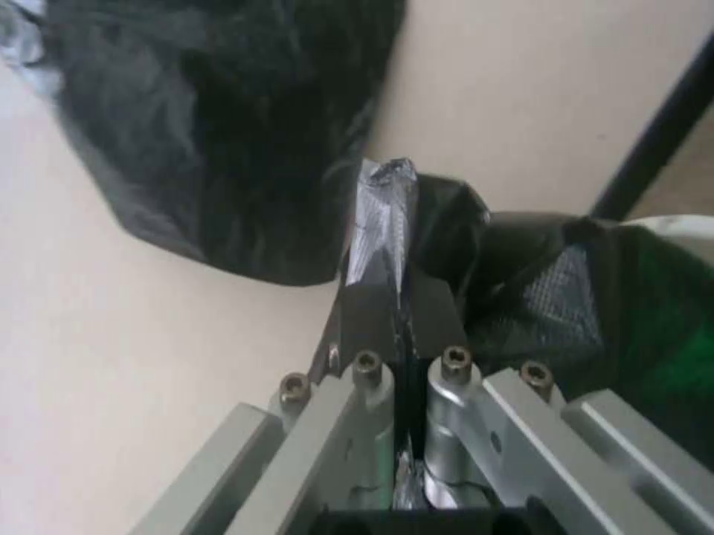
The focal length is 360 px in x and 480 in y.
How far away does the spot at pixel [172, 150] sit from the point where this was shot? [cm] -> It's about 39.6 cm away.
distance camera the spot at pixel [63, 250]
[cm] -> 46.3 cm, roughly.
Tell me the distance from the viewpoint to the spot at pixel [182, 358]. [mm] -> That's 569 mm.
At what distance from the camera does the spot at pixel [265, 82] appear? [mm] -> It's 375 mm away.
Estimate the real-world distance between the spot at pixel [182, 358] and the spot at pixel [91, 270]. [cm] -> Straight line: 16.0 cm.
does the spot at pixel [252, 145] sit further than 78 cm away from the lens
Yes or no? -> no
